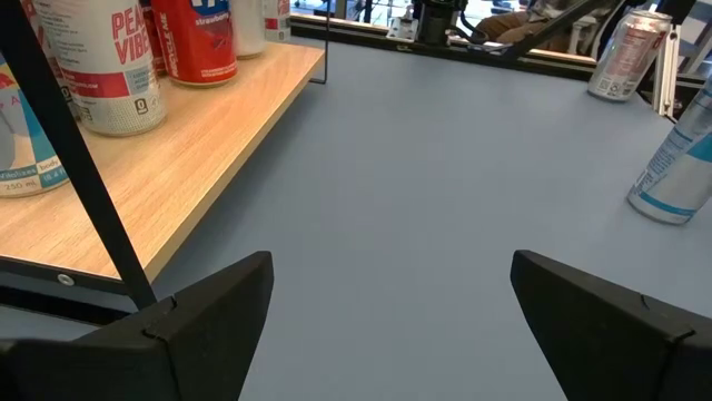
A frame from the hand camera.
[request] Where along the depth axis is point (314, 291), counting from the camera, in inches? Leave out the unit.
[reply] 9.3
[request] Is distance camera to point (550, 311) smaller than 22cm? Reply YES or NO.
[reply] YES
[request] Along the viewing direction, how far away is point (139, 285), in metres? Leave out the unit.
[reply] 0.174
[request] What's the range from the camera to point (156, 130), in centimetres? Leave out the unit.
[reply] 28.4
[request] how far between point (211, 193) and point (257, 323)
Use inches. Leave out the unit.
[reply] 6.4
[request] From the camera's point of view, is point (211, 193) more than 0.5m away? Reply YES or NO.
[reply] NO
